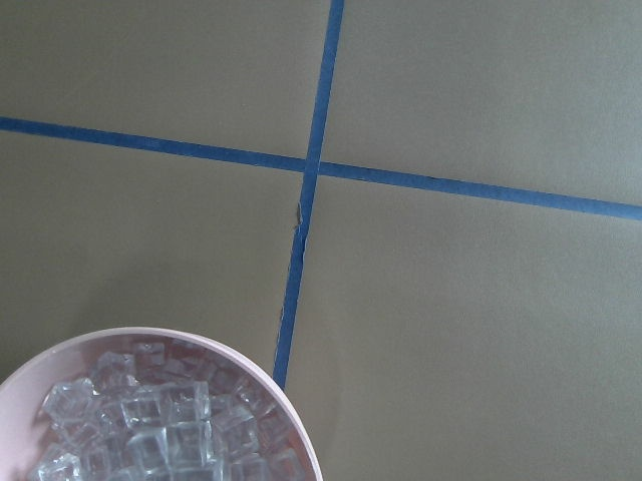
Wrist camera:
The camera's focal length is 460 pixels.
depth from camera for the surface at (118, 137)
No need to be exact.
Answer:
approximately 14 in
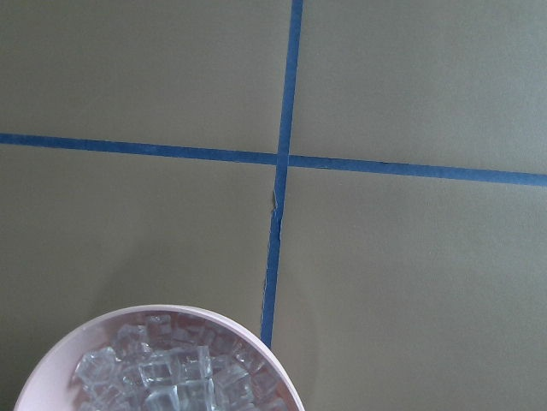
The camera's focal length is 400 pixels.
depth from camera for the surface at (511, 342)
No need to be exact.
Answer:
approximately 13 in
